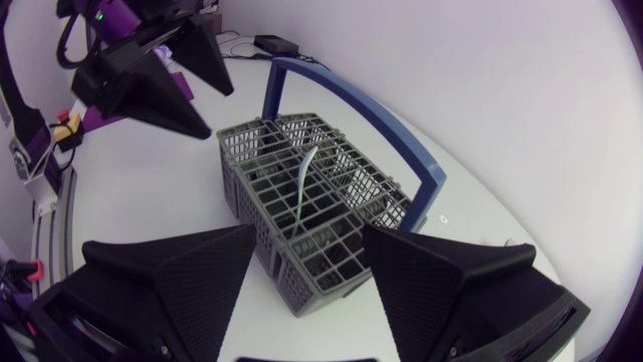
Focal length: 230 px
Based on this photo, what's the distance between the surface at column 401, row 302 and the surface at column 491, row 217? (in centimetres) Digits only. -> 54.2
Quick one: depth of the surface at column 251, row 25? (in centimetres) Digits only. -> 127.3
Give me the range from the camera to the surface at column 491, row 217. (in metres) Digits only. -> 0.423
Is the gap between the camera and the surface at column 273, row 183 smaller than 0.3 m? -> Yep.
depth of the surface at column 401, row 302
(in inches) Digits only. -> 2.8
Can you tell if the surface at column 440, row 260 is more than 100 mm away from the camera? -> Nope.
